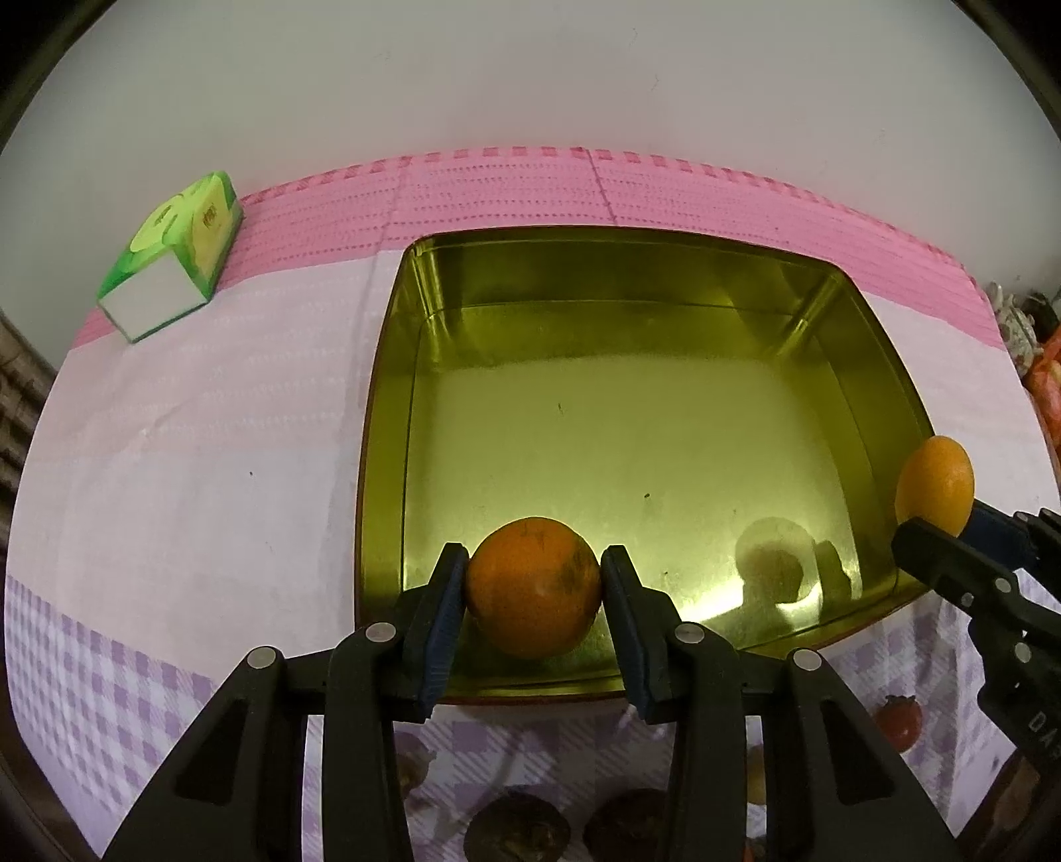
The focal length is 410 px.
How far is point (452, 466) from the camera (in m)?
0.16
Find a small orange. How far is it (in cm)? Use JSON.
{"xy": [532, 581], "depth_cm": 9.4}
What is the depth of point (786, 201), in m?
0.28
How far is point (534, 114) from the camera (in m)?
0.26
